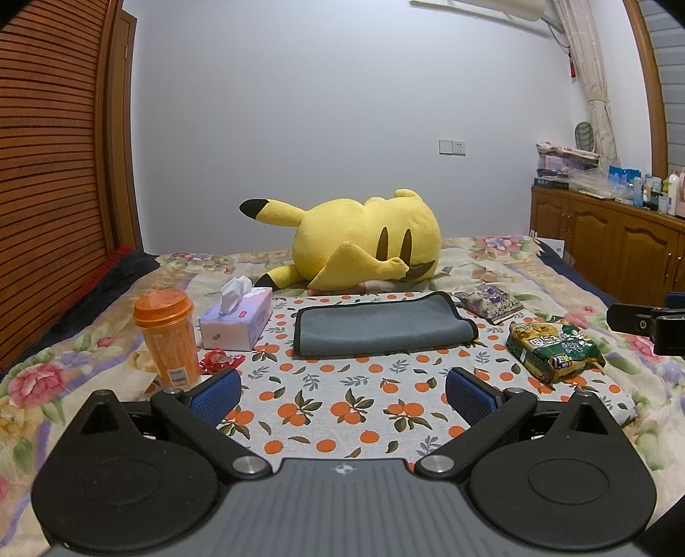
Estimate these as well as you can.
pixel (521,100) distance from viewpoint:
156.2 centimeters
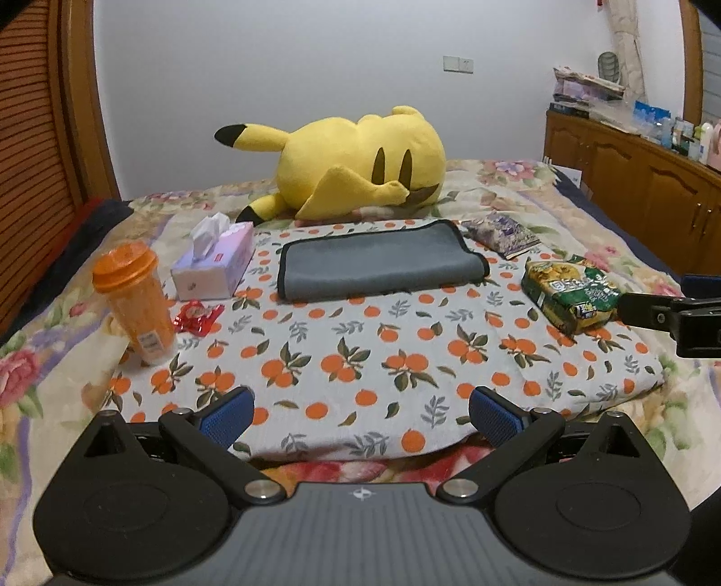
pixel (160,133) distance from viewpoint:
138.5 centimeters
